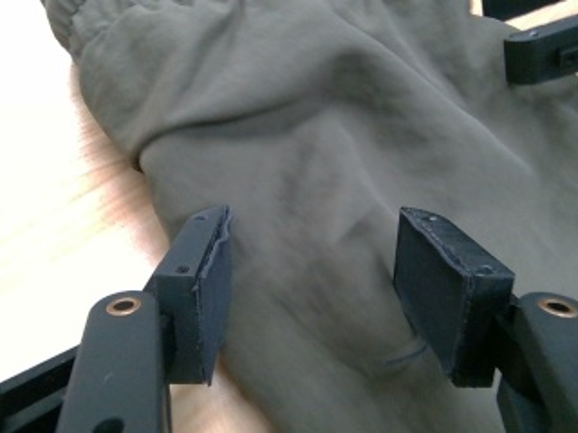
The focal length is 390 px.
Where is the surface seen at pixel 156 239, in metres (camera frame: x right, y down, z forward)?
(-0.041, 0.007, 0.121)

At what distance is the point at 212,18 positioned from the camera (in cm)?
15.9

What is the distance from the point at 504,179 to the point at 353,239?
0.097 metres

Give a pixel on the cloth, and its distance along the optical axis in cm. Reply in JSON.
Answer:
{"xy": [322, 116], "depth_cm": 15.0}

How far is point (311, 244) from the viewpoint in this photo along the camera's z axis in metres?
0.109

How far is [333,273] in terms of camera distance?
0.339 feet

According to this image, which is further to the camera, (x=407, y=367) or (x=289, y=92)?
(x=289, y=92)

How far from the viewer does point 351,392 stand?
0.095 metres

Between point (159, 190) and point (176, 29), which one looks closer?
point (159, 190)

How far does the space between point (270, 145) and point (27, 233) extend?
81 mm

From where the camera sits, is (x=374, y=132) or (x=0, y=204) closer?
(x=0, y=204)

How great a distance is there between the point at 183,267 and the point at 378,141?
11.0cm

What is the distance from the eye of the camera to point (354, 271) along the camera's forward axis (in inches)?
4.08

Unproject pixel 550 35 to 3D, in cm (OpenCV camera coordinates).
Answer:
(10.7, -7.4, 16.2)

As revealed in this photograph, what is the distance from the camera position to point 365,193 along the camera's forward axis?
124 millimetres

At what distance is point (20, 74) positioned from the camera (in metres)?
0.146

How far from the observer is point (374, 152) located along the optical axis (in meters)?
0.157

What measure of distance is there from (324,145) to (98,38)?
0.092 meters
